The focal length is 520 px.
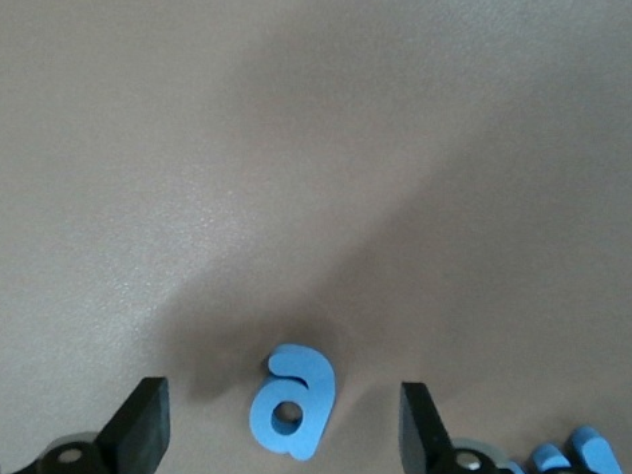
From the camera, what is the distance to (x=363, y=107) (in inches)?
6.36

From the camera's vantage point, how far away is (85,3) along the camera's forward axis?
0.520ft

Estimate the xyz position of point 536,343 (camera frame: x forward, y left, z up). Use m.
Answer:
(0.170, -0.072, -0.035)

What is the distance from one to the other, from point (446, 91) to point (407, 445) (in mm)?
105

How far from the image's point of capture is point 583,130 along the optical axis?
162mm

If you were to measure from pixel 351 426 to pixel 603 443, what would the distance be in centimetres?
8.0

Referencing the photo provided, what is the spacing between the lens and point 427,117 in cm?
16.2

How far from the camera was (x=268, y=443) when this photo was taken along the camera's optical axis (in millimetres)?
167

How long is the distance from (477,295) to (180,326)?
0.097 metres

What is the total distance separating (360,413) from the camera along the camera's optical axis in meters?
0.173

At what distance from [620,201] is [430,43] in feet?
0.258

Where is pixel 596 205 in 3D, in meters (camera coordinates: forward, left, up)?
(0.164, -0.089, 0.010)

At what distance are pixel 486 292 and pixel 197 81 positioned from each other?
0.114 meters

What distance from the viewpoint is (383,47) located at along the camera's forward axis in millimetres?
159

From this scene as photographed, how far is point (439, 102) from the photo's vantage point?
161mm

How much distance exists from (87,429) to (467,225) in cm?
14.2

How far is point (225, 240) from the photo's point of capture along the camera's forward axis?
167mm

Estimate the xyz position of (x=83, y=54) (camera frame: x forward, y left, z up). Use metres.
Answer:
(0.160, 0.073, 0.058)
